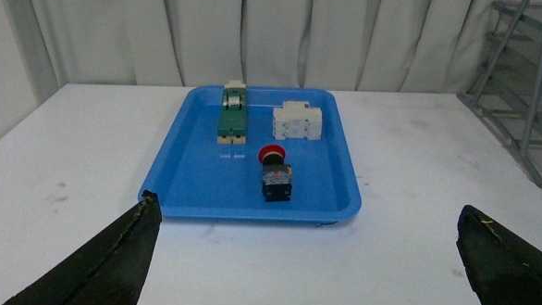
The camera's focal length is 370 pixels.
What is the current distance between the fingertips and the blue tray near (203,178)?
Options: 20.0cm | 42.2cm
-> 42.2cm
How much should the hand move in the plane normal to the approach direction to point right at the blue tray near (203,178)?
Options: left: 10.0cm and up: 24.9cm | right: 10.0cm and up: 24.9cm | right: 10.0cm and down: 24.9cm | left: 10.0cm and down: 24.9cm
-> left: 10.0cm and down: 24.9cm
